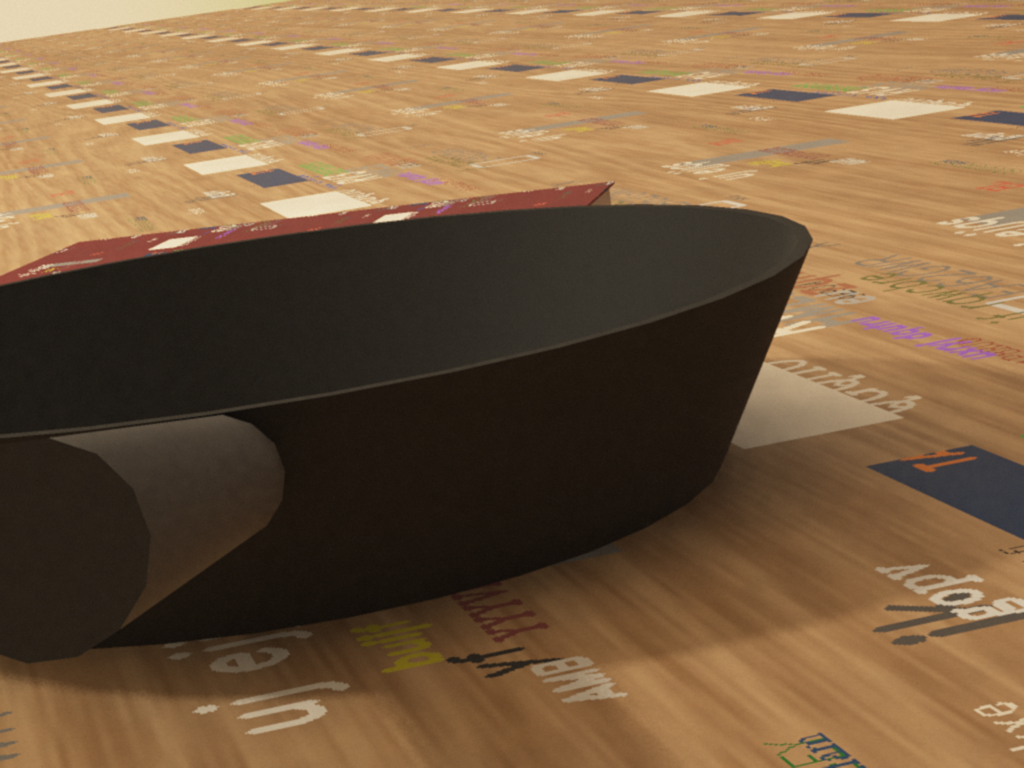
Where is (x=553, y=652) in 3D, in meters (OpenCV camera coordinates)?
(0.007, 0.044, 0.398)

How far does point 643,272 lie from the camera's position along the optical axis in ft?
1.915

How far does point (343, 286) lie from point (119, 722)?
0.248m

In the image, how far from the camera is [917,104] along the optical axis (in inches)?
47.07

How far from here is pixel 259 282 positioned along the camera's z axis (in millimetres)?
629

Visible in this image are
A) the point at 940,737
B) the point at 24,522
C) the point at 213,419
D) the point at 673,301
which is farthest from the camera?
the point at 673,301

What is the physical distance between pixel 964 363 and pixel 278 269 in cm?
17.8

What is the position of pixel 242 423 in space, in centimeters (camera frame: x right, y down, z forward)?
(-4.4, 0.6, 39.5)

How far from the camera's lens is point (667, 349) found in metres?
0.439

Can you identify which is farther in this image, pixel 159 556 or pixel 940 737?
pixel 940 737

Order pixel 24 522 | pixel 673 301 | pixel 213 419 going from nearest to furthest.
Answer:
pixel 24 522 → pixel 213 419 → pixel 673 301

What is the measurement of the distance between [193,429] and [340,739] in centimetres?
6.4

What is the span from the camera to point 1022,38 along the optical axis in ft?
4.946

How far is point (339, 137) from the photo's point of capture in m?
1.477

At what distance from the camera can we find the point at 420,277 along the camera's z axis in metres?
0.623

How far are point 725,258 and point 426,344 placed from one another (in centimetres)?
9.5

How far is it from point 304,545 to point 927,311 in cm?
27.5

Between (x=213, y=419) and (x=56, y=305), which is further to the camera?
(x=56, y=305)

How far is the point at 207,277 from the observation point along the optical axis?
62.9 centimetres

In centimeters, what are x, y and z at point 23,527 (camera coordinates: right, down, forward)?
(-4.7, 1.4, 23.5)

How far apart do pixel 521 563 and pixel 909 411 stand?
0.420 feet

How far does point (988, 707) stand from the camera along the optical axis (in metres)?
0.345

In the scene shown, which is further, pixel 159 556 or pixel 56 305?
pixel 56 305
